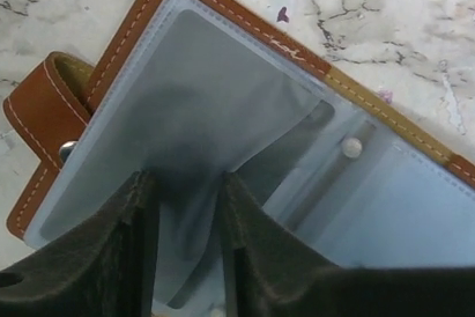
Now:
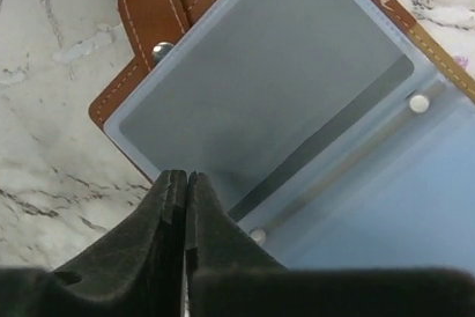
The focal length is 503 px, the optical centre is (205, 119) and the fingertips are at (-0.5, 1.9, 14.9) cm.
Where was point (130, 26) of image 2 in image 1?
[24, 131]
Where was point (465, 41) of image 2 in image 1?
[385, 74]
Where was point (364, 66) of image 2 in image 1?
[288, 121]
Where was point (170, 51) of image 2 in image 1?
[75, 146]
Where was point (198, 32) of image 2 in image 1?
[99, 122]
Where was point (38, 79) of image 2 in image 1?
out of view
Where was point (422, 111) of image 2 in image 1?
[356, 156]
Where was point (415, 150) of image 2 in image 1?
[358, 197]
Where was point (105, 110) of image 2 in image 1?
[24, 221]
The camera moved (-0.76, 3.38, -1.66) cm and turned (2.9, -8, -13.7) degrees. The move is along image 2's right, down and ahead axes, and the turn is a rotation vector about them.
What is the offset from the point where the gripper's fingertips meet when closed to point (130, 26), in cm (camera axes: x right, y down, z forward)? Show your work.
Same point in image 1: (24, 131)
Lens distortion: small
Without the rotation = (24, 131) rotated by (-2.9, 8, 13.7) degrees = (99, 122)
Parallax in y = 122 − 26 = 96 px
Pixels from centre = 122 − 119 = 3 px
Depth = (focal length × move down − pixels from centre × move ahead) / parallax = (503 × 3.38 − 3 × (-1.66)) / 96 = (1700.14 − (-4.98)) / 96 = 1705.12 / 96 = 17.8 cm
Right of the camera = (x − centre x) × depth / focal length = (130 − 205) × 17.8 / 503 = -2.7 cm
Down from the camera = (y − centre y) × depth / focal length = (26 − 119) × 17.8 / 503 = -3.3 cm
From the fingertips = (right, down, depth) − fingertips = (-2.7, -3.3, 17.8) − (-0.5, 1.9, 14.9) = (-2.2, -5.2, 2.9) cm
Would closing now pinch that exact spot? no
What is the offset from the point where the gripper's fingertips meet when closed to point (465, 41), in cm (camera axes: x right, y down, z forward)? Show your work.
Same point in image 1: (385, 74)
Lens distortion: small
Without the rotation = (385, 74) rotated by (-2.9, 8, 13.7) degrees = (471, 153)
Parallax in y = 153 − 41 = 112 px
Pixels from centre = 153 − 119 = 34 px
Depth = (focal length × move down − pixels from centre × move ahead) / parallax = (503 × 3.38 − 34 × (-1.66)) / 112 = (1700.14 − (-56.44)) / 112 = 1756.58 / 112 = 15.7 cm
Right of the camera = (x − centre x) × depth / focal length = (465 − 205) × 15.7 / 503 = 8.1 cm
Down from the camera = (y − centre y) × depth / focal length = (41 − 119) × 15.7 / 503 = -2.4 cm
From the fingertips = (right, down, depth) − fingertips = (8.1, -2.4, 15.7) − (-0.5, 1.9, 14.9) = (8.6, -4.3, 0.8) cm
Would closing now pinch that exact spot? no
